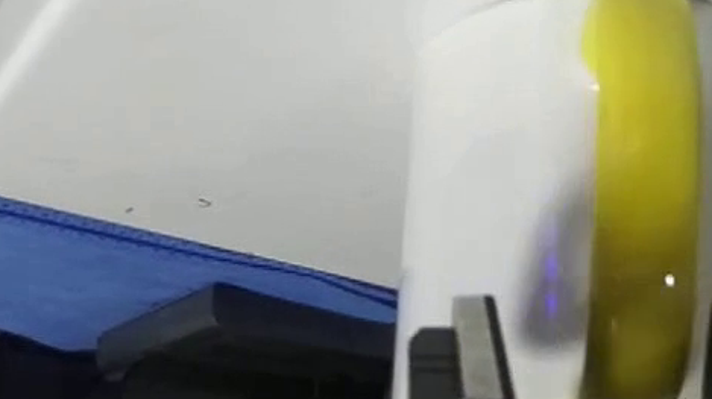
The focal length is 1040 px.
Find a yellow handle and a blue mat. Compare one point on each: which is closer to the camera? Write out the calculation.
Yellow handle: at (641, 194), depth: about 16.4 cm
Blue mat: at (131, 270), depth: about 43.8 cm
Comparison: 16.4 < 43.8
Closer: yellow handle
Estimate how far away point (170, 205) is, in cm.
35.6
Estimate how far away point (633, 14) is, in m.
0.172
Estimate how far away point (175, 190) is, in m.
0.341
